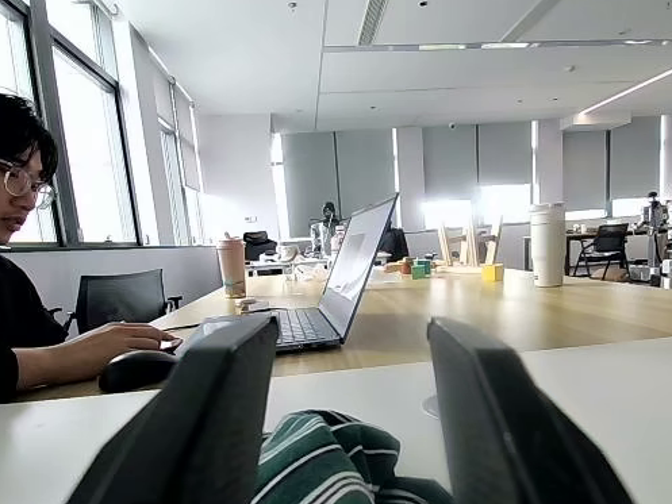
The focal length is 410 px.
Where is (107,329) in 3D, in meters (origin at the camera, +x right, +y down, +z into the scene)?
(-0.317, 0.108, 0.564)

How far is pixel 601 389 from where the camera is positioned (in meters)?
0.321

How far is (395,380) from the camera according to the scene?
37.6cm

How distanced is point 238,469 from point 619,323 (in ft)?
2.055

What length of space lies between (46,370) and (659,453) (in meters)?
0.612

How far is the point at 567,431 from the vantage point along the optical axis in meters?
0.059

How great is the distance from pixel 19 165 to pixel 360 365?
0.573 m

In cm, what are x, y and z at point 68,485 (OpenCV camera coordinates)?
(-17.3, 15.1, 25.4)

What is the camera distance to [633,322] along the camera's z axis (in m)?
0.551

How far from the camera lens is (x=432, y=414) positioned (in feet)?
1.002

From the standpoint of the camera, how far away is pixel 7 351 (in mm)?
493

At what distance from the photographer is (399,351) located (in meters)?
0.505

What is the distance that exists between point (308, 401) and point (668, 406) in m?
0.273

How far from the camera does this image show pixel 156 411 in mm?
61

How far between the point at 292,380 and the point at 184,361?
1.158ft

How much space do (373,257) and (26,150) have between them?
536 millimetres

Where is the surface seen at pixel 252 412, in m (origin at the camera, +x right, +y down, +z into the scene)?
(-0.017, 0.032, 0.079)

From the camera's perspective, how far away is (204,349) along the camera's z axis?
7.3 cm
